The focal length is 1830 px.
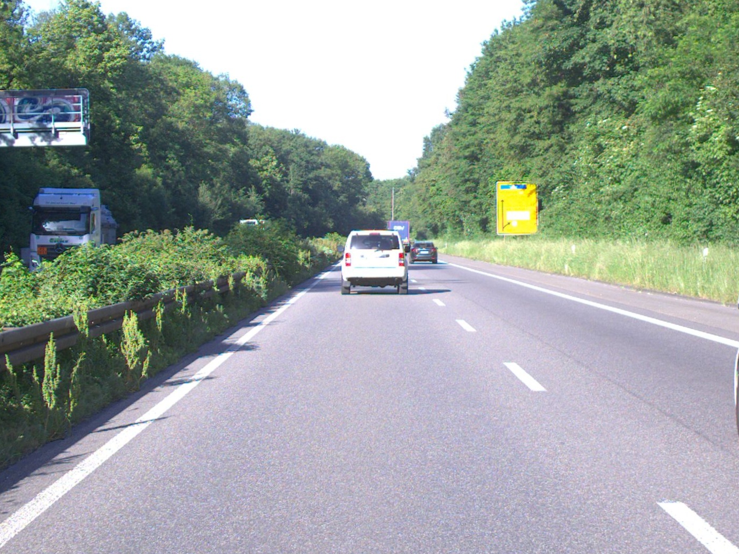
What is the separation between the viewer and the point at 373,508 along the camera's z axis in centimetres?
1036

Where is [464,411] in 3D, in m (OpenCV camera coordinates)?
(0.83, 1.16, 15.94)

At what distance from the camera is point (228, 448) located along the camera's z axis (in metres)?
13.2

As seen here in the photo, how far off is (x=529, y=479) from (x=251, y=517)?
2.32 meters

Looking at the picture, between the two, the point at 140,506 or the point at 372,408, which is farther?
the point at 372,408

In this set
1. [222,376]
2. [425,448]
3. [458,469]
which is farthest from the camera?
[222,376]

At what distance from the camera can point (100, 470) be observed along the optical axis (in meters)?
11.9

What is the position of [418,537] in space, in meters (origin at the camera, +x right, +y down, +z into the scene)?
(0.25, 1.32, 9.35)

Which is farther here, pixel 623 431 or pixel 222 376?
pixel 222 376

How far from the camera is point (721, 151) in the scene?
59.1 metres

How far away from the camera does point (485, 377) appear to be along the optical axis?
19.7 meters

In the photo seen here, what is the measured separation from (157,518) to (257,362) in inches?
466

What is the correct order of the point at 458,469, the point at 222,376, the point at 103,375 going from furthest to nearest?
the point at 222,376 → the point at 103,375 → the point at 458,469

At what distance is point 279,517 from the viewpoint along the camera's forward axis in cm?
995

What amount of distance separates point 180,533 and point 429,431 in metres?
5.05

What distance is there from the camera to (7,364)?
13.9 meters

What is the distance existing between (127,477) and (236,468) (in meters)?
0.83

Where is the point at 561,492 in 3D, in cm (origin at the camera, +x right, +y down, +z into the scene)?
(116, 129, 1107)

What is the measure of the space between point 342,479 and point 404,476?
1.40 ft

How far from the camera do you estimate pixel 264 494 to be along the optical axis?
10.8 metres

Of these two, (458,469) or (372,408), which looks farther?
(372,408)

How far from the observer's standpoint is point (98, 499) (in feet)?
34.5

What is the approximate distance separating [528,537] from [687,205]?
64077 millimetres
